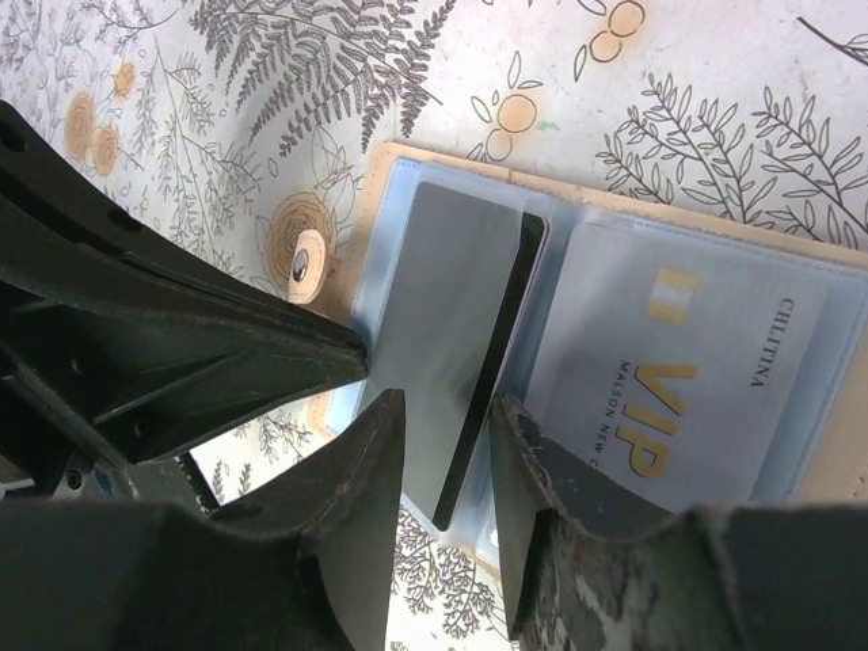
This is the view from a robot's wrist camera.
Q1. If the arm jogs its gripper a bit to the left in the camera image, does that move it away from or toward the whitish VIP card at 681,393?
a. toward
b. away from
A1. b.

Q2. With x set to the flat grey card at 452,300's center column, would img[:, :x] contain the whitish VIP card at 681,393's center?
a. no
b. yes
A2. a.

